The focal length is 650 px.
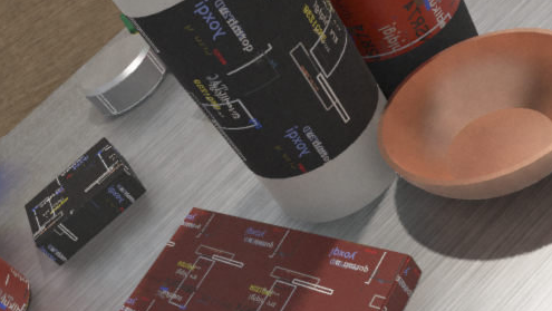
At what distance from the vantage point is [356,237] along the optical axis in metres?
0.354

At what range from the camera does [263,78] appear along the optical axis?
309mm

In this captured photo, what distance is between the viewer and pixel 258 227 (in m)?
0.378

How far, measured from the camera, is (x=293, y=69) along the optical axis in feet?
1.023

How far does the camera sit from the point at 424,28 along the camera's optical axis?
36.9 cm

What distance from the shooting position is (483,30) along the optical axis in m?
0.420

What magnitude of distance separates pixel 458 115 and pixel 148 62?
1.079 feet

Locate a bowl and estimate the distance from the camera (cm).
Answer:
[491,113], 36.0 cm

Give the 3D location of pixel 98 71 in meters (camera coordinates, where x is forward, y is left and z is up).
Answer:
(0.625, 0.171, 0.080)

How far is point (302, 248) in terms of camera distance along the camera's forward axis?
1.143ft

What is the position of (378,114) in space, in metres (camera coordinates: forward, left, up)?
(0.356, -0.055, 0.022)

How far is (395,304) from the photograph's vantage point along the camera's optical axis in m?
0.303
